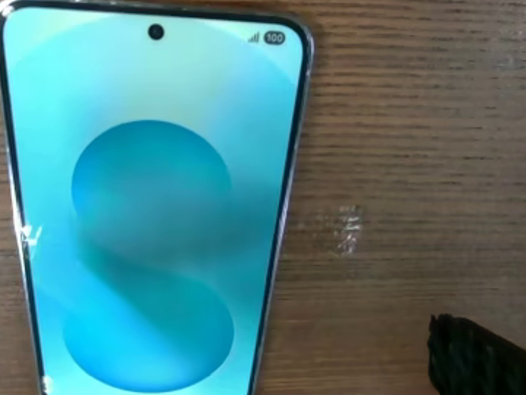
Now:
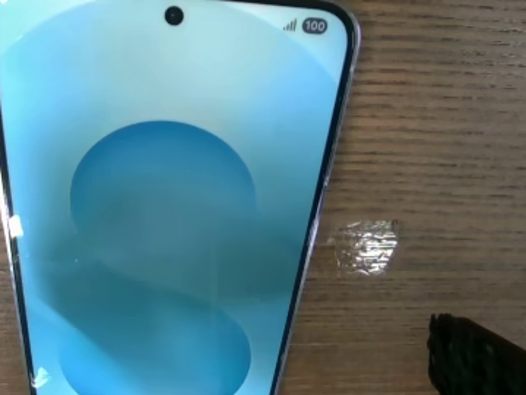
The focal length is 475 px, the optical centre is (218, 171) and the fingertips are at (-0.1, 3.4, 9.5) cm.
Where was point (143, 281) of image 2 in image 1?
[136, 263]
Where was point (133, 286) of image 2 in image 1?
[128, 267]
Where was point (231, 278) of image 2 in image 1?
[213, 260]
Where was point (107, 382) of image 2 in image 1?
[107, 357]
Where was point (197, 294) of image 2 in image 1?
[184, 275]
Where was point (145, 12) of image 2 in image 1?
[131, 29]
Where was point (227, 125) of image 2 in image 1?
[203, 123]
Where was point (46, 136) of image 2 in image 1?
[50, 137]
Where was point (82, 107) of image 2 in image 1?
[82, 110]
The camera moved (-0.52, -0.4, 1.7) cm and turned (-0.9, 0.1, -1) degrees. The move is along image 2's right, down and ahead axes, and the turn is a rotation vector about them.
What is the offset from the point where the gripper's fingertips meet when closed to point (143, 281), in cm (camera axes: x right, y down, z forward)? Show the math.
In image 1: (136, 263)
Lens distortion: small
Corrected for the turn = (136, 263) rotated by (0.9, -0.1, 1) degrees = (134, 254)
Disparity in y = 254 - 281 = -27 px
Pixels from centre = 254 - 171 = 83 px
Depth = (focal length * move down - pixels from centre * move ahead) / disparity = (475 * (-0.4) - 83 * 1.7) / (-27) = (-190 - 141.1) / (-27) = -331.1 / (-27) = 12.3 cm
Right of the camera = (x - centre x) * depth / focal length = (143 - 218) * 12.3 / 475 = -1.9 cm
Down from the camera = (y - centre y) * depth / focal length = (281 - 171) * 12.3 / 475 = 2.8 cm
From the fingertips = (right, down, depth) - fingertips = (-1.9, 2.8, 12.3) - (-0.1, 3.4, 9.5) = (-1.8, -0.6, 2.8) cm
Is that point where the fingertips would close? no
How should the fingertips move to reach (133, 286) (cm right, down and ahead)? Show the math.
In image 1: (128, 267)
Lens distortion: small
Corrected for the turn = (128, 267) rotated by (0.9, -0.1, 1) degrees = (126, 258)
Disparity in y = 258 - 286 = -28 px
Pixels from centre = 258 - 171 = 87 px
Depth = (focal length * move down - pixels from centre * move ahead) / disparity = (475 * (-0.4) - 87 * 1.7) / (-28) = (-190 - 147.9) / (-28) = -337.9 / (-28) = 12.1 cm
Right of the camera = (x - centre x) * depth / focal length = (133 - 218) * 12.1 / 475 = -2.2 cm
Down from the camera = (y - centre y) * depth / focal length = (286 - 171) * 12.1 / 475 = 2.9 cm
From the fingertips = (right, down, depth) - fingertips = (-2.2, 2.9, 12.1) - (-0.1, 3.4, 9.5) = (-2.1, -0.5, 2.6) cm
Is that point where the fingertips would close? no
